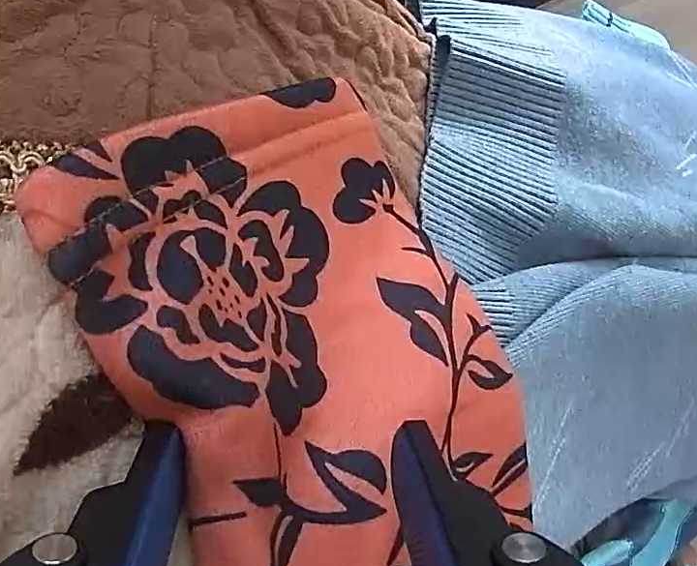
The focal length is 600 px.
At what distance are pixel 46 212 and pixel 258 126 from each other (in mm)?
62

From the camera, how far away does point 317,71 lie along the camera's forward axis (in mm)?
195

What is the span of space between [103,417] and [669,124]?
1.033 ft

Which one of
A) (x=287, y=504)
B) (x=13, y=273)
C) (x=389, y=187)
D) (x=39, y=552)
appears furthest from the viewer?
(x=389, y=187)

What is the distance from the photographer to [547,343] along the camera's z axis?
8.35 inches

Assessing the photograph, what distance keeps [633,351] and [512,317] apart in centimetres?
7.9

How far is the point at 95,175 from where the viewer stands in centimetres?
10.7

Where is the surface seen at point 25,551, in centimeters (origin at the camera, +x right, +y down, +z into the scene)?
(-4.4, 3.8, 6.8)

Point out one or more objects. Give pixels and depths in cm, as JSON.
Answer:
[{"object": "light blue knit sweater", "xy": [625, 238], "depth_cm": 24.3}]

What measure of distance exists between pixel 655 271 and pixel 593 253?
0.116ft

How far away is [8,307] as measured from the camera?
95 mm

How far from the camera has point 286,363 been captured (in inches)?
5.24

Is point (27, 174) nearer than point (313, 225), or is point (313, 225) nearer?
point (27, 174)

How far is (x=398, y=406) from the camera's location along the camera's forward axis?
0.488 feet

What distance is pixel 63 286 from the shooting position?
0.342ft

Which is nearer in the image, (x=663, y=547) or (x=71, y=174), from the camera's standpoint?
(x=71, y=174)

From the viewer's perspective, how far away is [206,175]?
0.423 feet

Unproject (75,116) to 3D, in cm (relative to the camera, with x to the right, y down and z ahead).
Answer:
(-6.0, -3.7, 11.8)
